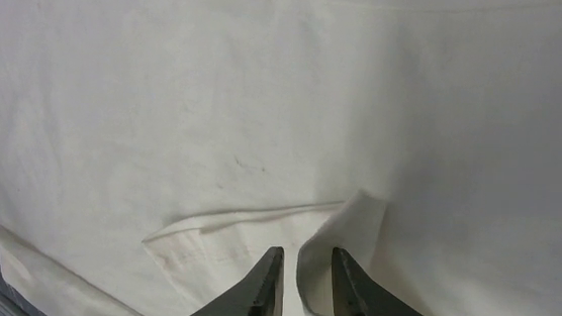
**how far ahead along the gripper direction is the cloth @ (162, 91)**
About 8.9 centimeters along the axis.

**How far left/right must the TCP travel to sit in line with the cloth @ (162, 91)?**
That's 7.3 centimeters to the left.

